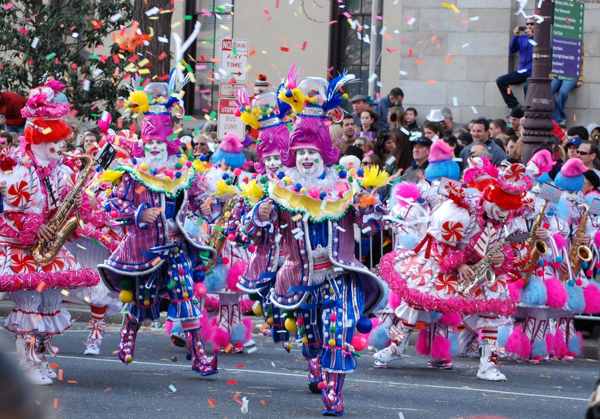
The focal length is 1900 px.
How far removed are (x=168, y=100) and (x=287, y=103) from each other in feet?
7.21

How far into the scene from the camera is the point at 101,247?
1761cm

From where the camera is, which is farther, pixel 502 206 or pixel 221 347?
pixel 221 347

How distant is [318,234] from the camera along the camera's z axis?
12344 millimetres

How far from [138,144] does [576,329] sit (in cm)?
764

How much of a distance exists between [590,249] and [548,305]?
142 cm

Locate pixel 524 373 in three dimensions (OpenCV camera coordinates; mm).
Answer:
(1982, 1444, 16812)

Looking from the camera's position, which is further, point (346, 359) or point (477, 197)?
point (477, 197)

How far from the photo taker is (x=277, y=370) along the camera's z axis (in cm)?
1606

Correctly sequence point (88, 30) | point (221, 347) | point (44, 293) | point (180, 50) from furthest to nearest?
1. point (180, 50)
2. point (88, 30)
3. point (221, 347)
4. point (44, 293)

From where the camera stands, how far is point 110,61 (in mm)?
28156

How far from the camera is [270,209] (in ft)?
40.3

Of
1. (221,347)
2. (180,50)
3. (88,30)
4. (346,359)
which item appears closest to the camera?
(346,359)

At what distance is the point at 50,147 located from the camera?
1410cm

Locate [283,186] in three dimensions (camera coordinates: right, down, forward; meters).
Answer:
(-0.11, -0.15, 12.31)

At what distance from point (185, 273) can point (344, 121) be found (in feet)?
26.1

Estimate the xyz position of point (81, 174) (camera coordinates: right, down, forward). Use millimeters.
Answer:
(-1658, -262, 14477)

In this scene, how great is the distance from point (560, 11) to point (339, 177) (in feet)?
43.0

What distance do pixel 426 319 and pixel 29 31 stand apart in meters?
12.2

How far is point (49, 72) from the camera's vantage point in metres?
26.1

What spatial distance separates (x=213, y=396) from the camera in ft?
43.4

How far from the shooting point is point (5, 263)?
13.8 meters

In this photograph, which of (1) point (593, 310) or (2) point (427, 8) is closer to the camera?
(1) point (593, 310)
